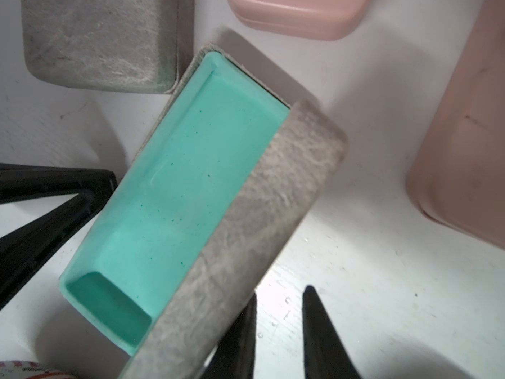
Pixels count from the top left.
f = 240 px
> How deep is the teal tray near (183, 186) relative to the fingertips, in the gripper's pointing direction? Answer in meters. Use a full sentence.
The axial distance from the jaws to the teal tray near (183, 186) is 0.055 m.
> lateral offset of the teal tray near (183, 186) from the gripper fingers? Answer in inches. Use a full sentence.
Taken left-right from the claw, the teal tray near (183, 186) is located 2.1 in left.
